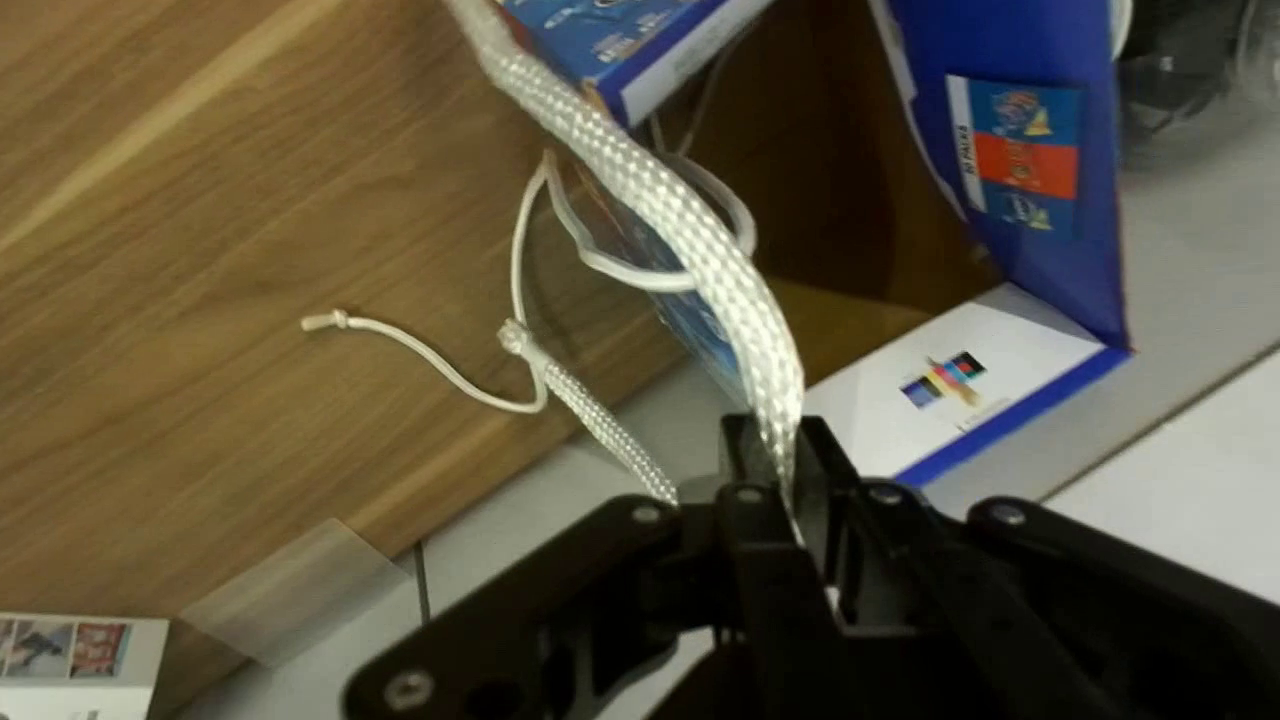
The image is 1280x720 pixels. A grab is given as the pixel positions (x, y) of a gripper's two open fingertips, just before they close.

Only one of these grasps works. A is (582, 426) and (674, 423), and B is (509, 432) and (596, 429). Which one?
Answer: A

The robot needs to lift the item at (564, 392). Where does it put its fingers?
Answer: [[609, 477], [625, 401]]

